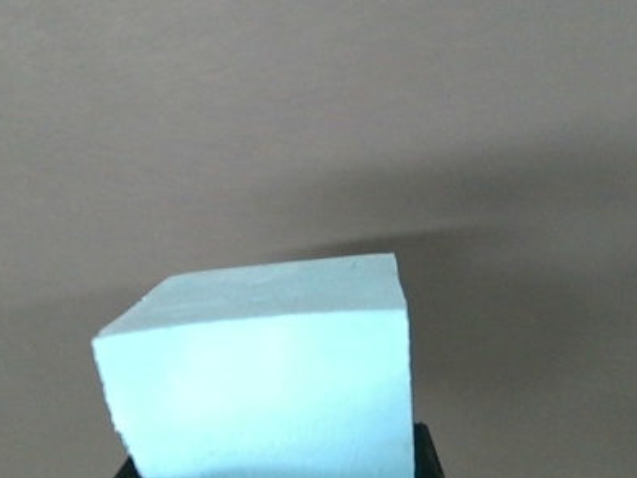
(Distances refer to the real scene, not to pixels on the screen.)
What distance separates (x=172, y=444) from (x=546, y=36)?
21.1cm

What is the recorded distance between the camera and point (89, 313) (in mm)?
285

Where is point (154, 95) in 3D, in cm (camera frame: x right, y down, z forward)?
(-6.7, -5.9, 26.1)

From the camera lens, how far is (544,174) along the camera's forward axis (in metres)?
0.264

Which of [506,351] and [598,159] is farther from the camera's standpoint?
[506,351]

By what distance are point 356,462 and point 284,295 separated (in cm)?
3.9

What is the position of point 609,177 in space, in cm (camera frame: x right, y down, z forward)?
(12.3, -2.6, 26.4)

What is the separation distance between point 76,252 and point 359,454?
0.193 m

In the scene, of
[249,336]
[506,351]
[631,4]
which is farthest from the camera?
[506,351]

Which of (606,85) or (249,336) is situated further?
(606,85)

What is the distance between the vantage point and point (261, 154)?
0.266m

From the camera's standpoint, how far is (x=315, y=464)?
0.128 metres

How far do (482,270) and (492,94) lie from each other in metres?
0.075

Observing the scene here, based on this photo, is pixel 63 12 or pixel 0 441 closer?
pixel 63 12

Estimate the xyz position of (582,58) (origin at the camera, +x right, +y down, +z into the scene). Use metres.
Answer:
(0.106, -0.073, 0.253)

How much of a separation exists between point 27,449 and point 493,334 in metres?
0.225

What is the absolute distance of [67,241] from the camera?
10.90 inches

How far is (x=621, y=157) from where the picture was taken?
10.31 inches

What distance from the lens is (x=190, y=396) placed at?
126 mm

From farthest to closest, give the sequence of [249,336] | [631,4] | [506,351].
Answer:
1. [506,351]
2. [631,4]
3. [249,336]

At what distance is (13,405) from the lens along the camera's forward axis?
0.296 metres

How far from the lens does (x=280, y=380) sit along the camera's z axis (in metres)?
0.125

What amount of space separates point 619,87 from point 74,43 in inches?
8.73
